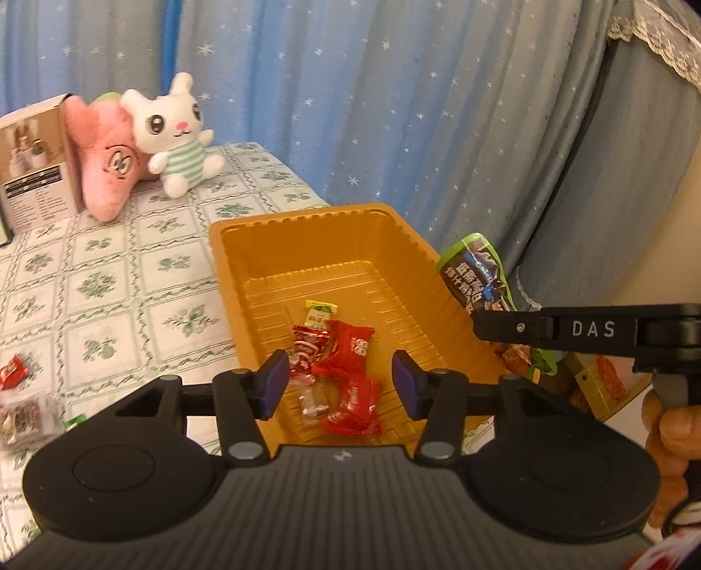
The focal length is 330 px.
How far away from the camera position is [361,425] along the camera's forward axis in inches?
8.75

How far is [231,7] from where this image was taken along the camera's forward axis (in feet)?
1.437

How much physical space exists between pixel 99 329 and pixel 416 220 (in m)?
1.003

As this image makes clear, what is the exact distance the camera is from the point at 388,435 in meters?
0.240

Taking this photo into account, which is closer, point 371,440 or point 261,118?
point 371,440

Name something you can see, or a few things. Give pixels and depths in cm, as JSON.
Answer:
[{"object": "orange tray", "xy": [245, 262], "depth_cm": 33.5}, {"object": "floral tablecloth", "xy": [109, 281], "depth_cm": 30.2}]

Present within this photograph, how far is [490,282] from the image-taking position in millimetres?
203

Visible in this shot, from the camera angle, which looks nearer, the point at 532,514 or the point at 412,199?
the point at 532,514

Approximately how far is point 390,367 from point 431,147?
79.1 centimetres

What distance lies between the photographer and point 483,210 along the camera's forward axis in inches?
39.90

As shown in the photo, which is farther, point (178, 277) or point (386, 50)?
point (386, 50)

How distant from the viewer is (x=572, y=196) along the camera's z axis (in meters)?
0.848

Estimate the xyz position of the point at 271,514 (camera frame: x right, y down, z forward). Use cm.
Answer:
(-1.2, 3.9, 4.3)

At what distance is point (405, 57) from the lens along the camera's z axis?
25.19 inches

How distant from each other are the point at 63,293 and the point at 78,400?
14.5 cm

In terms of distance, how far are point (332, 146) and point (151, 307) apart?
64.7cm

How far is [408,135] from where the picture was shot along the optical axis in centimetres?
83.3

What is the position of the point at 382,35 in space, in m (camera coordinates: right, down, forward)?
(0.093, -0.557, 0.600)
